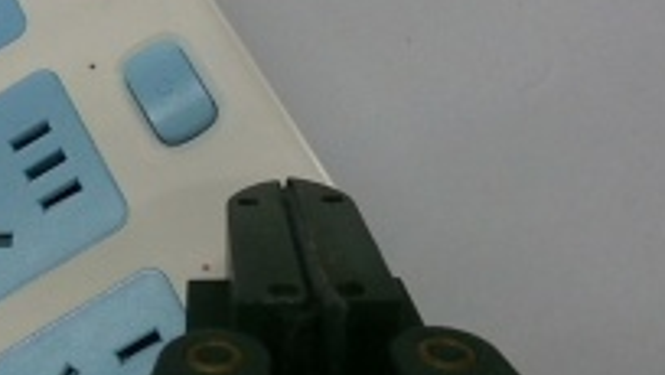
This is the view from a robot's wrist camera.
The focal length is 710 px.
Input: What's the distance to the spot at (x=526, y=30) from the camera position? Measure in millimetres.
Output: 157
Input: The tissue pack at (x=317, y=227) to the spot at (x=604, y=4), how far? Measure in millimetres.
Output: Not in the image
